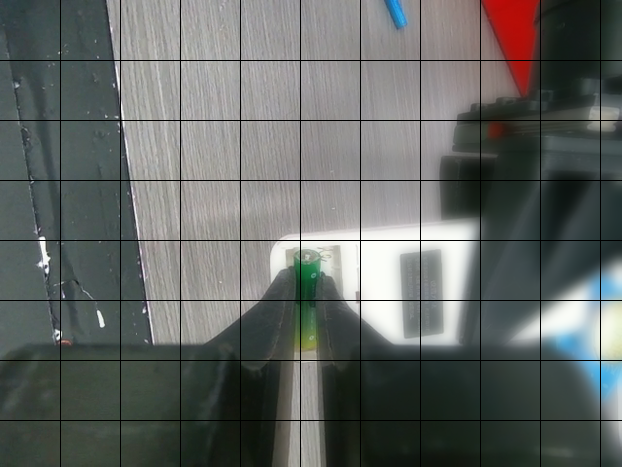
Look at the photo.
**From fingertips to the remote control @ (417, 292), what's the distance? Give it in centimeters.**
4.5 cm

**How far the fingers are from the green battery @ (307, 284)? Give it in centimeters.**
1.8 cm

